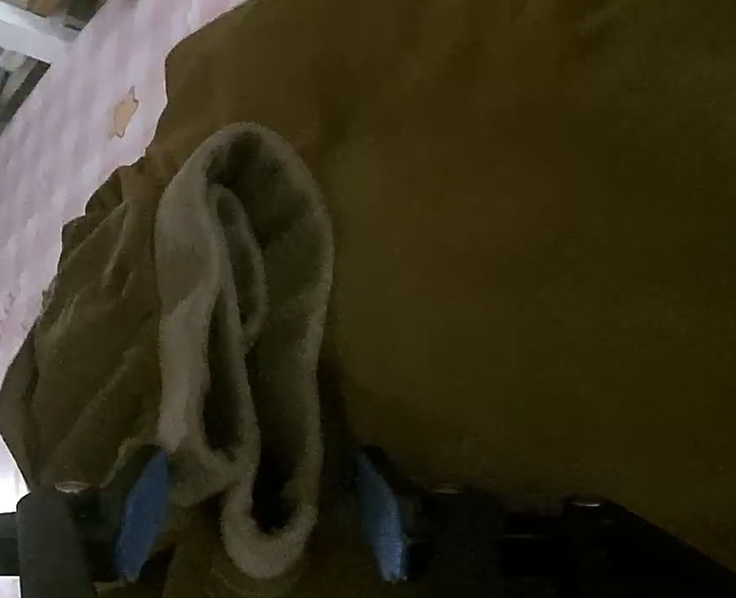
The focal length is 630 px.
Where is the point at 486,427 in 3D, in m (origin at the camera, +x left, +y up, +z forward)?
(-0.027, -0.028, 0.140)

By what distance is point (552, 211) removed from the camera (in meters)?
0.145

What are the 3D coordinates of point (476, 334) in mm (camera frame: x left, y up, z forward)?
(-25, -8, 148)

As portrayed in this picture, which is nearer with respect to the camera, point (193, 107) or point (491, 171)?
point (491, 171)

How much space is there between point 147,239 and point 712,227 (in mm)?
160

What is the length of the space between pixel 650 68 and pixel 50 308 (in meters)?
0.218

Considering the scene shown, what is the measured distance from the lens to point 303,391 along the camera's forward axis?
0.165 m

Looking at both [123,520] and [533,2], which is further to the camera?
[533,2]

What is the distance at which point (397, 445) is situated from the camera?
6.16 inches

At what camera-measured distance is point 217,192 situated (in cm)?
18.3

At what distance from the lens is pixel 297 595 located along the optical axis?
16.4 centimetres

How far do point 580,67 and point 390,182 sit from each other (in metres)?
0.065

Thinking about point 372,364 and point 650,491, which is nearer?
point 650,491

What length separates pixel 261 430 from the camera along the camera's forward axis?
0.164 metres

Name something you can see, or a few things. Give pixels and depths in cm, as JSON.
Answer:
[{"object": "olive garment", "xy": [576, 165], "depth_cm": 14.3}]

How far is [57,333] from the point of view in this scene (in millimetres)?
213

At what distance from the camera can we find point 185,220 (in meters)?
0.174

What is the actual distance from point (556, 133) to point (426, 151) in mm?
42
